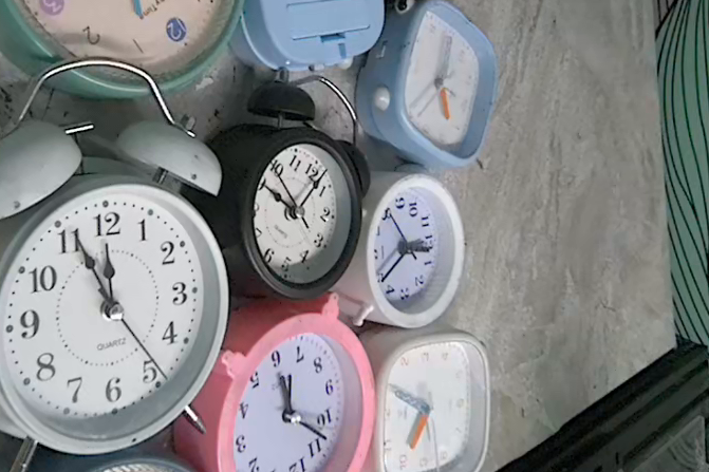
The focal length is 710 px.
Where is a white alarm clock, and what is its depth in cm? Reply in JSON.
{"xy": [81, 272], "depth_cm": 28.5}
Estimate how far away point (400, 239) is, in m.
0.425
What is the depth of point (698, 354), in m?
0.756
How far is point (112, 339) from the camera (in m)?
0.293
